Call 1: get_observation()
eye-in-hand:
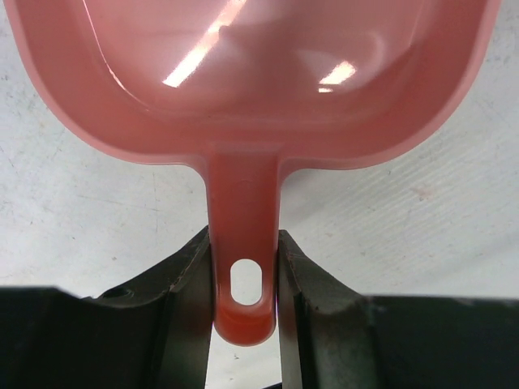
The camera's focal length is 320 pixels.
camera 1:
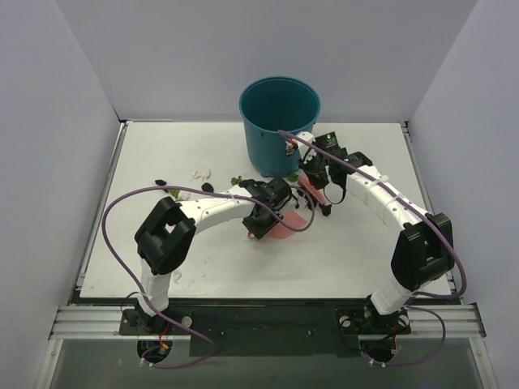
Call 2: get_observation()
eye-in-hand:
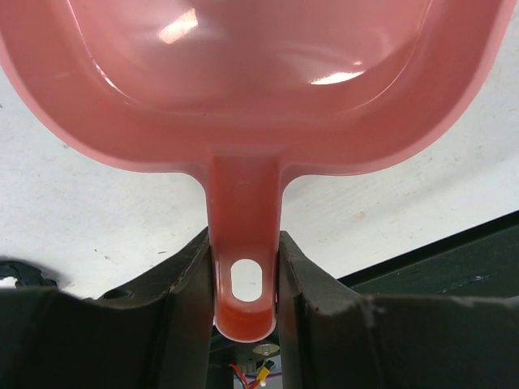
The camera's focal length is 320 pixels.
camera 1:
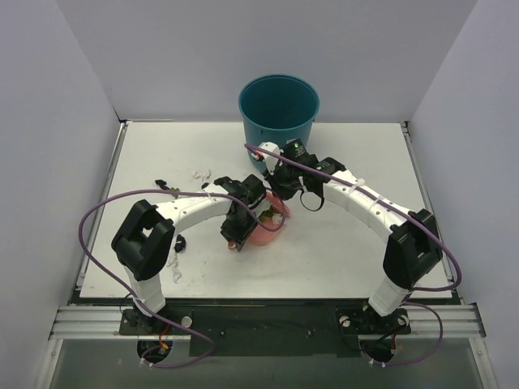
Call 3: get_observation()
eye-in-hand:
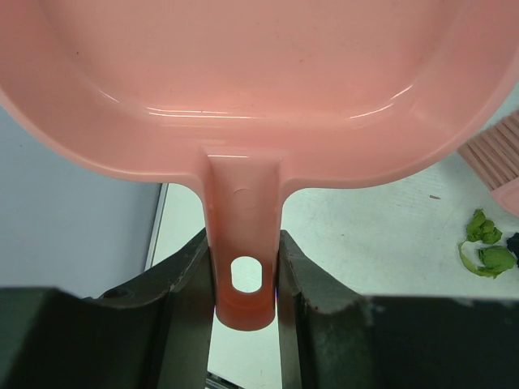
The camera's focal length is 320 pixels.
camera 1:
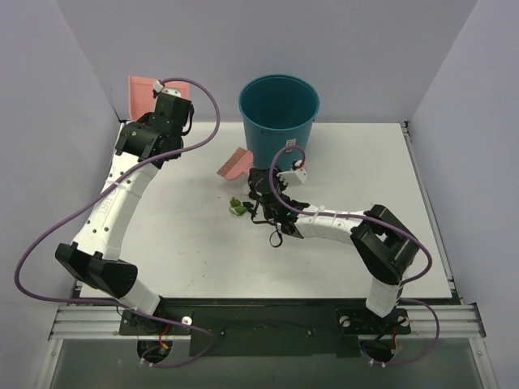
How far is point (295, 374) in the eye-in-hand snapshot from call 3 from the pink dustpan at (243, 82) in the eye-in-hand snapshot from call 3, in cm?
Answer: 8.5 centimeters
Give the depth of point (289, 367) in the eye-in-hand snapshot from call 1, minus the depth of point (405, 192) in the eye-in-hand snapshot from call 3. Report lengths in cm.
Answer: -34.4 centimeters
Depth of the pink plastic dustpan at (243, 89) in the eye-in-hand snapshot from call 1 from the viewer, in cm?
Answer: 12.7 centimeters
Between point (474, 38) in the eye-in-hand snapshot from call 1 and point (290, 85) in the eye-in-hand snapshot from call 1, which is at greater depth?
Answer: point (290, 85) in the eye-in-hand snapshot from call 1
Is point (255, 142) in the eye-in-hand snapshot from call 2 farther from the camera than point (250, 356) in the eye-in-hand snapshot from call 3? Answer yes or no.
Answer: no
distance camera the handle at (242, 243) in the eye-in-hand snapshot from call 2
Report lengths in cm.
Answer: 11.9 centimeters
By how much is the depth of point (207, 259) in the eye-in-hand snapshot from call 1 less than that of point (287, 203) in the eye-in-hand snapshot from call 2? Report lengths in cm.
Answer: 8.4 centimeters
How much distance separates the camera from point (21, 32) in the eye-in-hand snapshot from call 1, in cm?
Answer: 9.3 centimeters
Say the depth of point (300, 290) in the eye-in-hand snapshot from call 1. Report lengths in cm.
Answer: 7.7 centimeters
